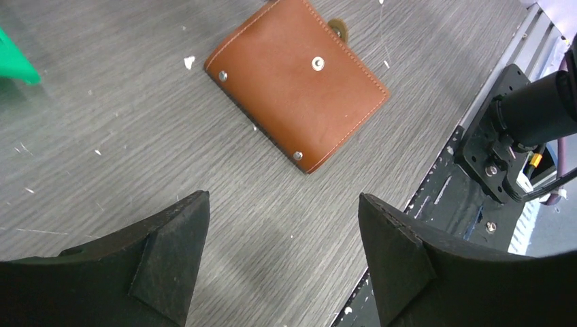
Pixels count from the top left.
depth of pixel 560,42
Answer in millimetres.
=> Approximately 469 mm.
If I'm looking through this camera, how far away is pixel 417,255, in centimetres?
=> That's 8.2 cm.
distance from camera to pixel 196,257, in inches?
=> I'd estimate 5.0 in.
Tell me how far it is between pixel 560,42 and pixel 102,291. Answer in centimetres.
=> Close to 66.6 cm.
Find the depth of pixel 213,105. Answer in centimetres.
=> Maybe 19.8 cm.
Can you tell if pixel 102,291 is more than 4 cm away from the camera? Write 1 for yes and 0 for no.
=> 1
